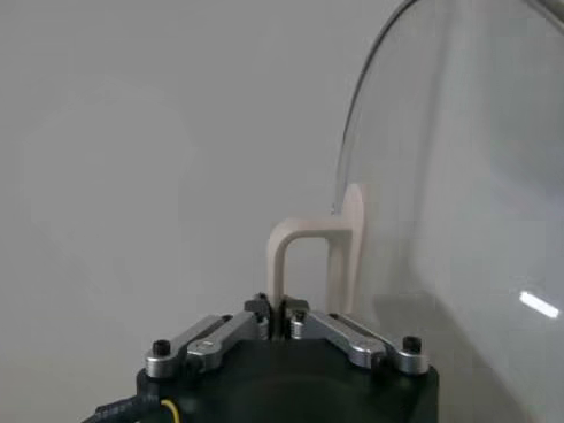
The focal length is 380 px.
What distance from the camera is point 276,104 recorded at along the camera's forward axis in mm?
498

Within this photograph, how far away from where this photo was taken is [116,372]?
635mm

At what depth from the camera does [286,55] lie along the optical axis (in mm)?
479

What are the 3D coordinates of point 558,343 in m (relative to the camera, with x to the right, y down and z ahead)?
(0.206, 0.098, 0.294)

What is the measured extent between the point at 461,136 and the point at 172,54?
0.361 meters

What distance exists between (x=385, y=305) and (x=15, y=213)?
58.0cm

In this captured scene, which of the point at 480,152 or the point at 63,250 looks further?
the point at 63,250

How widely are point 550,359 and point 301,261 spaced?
1.071 feet

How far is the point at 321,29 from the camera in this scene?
1.543ft

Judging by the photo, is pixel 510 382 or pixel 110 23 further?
pixel 110 23

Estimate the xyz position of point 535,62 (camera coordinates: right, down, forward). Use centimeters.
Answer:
(21.0, -12.3, 32.8)

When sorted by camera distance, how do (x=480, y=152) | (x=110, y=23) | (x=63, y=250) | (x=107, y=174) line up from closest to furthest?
(x=480, y=152)
(x=110, y=23)
(x=107, y=174)
(x=63, y=250)

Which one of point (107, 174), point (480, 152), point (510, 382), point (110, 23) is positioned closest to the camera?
point (510, 382)

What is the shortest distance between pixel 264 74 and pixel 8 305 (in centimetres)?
55.5

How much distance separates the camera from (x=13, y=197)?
53.2cm

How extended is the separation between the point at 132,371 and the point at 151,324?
0.349 ft

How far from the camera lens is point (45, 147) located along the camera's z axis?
0.508 metres

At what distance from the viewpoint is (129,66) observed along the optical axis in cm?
47.5

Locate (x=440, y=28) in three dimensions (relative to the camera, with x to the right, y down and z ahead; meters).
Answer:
(0.196, -0.227, 0.483)

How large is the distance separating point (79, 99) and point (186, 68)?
5.99 inches

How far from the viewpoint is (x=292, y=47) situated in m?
0.476

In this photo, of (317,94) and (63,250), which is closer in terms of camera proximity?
(317,94)

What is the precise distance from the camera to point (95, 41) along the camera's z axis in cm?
46.2
